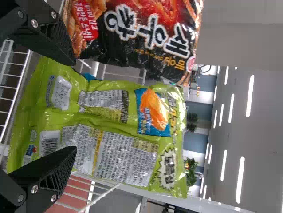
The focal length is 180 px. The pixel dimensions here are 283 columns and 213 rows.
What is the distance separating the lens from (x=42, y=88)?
0.199 m

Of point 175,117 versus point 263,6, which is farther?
point 263,6

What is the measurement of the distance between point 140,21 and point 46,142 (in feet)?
0.616

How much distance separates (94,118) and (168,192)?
145 millimetres

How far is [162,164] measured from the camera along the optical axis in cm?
23.7

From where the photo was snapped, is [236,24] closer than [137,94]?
No

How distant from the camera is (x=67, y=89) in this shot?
20.5 centimetres

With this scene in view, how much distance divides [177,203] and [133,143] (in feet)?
0.360

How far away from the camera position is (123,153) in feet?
0.726

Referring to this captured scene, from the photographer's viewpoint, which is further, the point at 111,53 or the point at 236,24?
the point at 236,24

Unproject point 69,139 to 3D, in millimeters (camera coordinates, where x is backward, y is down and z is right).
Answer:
(-205, 39, -84)

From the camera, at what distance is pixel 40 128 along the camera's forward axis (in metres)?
0.190

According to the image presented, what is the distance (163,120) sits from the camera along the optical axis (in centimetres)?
23.9

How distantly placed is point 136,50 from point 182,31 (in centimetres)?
7.3

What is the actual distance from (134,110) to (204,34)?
4.748ft

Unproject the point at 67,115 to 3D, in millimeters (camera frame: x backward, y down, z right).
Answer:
(-205, 10, -86)

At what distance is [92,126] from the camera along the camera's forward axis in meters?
0.213

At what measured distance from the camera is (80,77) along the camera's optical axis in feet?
0.752

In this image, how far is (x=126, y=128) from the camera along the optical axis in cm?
22.6

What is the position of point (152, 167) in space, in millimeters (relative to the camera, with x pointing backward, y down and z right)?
(-232, 81, 14)

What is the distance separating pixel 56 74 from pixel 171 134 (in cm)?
16.3
